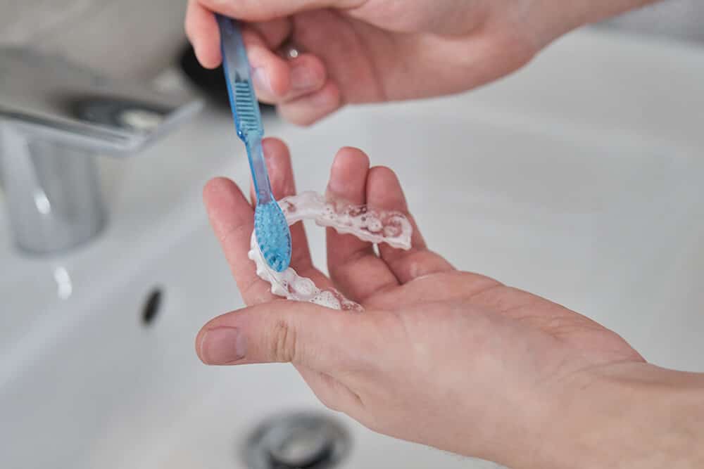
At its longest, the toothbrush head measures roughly 27 mm.
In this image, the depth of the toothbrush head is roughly 498 mm.
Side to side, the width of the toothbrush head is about 13 mm.
